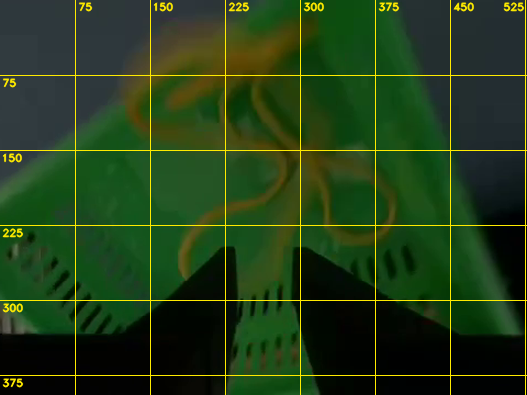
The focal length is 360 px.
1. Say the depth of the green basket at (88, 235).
16.0cm
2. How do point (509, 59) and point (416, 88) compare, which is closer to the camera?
point (416, 88)
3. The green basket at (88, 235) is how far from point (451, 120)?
15.6cm
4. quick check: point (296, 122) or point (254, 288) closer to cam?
point (296, 122)
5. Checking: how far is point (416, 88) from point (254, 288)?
12.6cm
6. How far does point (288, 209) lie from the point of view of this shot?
15.4cm
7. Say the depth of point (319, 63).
12.1cm
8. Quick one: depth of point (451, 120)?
12.8cm
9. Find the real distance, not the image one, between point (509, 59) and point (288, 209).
8.9cm
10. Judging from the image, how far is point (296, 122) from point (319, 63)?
2.2cm
